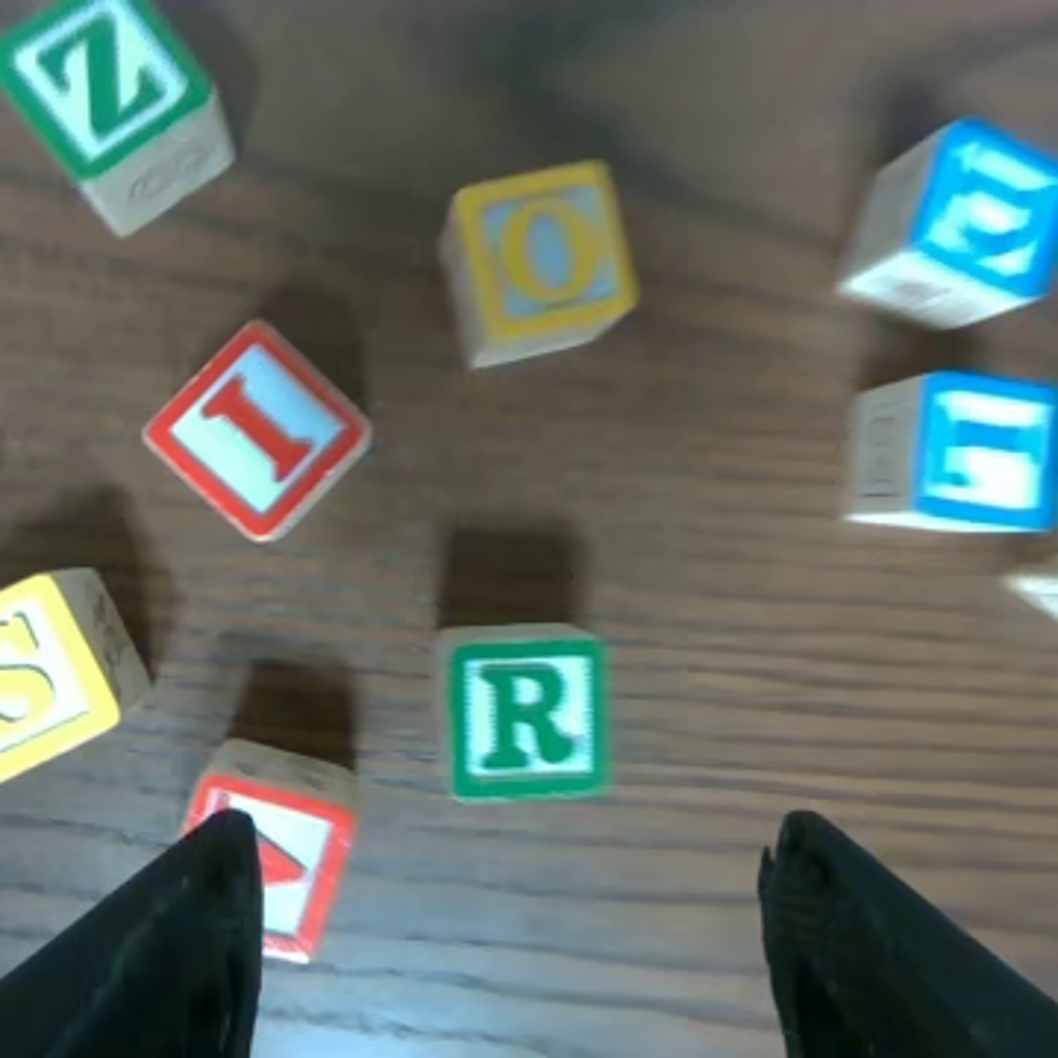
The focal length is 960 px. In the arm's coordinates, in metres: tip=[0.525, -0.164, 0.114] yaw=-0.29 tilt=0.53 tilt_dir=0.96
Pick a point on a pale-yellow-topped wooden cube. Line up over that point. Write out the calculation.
Pale-yellow-topped wooden cube: pixel (19, 671)
Where the gripper would land: (406, 710)
Gap right in the picture ≈ -0.069 m
Gap up in the picture ≈ 0.011 m
Picture right, in the arm's axes = (cos(yaw), sin(yaw)) = (cos(-0.29), sin(-0.29)) = (0.958, -0.286)
Picture up, in the arm's axes = (-sin(yaw), cos(yaw)) = (0.286, 0.958)
Move = gap right × picture right + gap up × picture up = -0.069 × (0.958, -0.286) + 0.011 × (0.286, 0.958) = (-0.063, 0.030) m
New position = tip + move = (0.525, -0.164) + (-0.063, 0.030) = (0.462, -0.134) m
Distance to move = √((-0.063)² + 0.030²) = 0.070 m
Lined up before the move (within 0.02 m)? 0.070 ≥ 0.02, so no
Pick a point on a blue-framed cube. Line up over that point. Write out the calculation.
Blue-framed cube: pixel (953, 260)
Where the gripper would land: (406, 710)
Gap right in the picture ≈ 0.107 m
Gap up in the picture ≈ 0.093 m
Picture right, in the arm's axes = (cos(yaw), sin(yaw)) = (cos(-0.29), sin(-0.29)) = (0.958, -0.286)
Picture up, in the arm's axes = (-sin(yaw), cos(yaw)) = (0.286, 0.958)
Move = gap right × picture right + gap up × picture up = 0.107 × (0.958, -0.286) + 0.093 × (0.286, 0.958) = (0.129, 0.058) m
New position = tip + move = (0.525, -0.164) + (0.129, 0.058) = (0.654, -0.106) m
Distance to move = √(0.129² + 0.058²) = 0.141 m
Lined up before the move (within 0.02 m)? 0.141 ≥ 0.02, so no
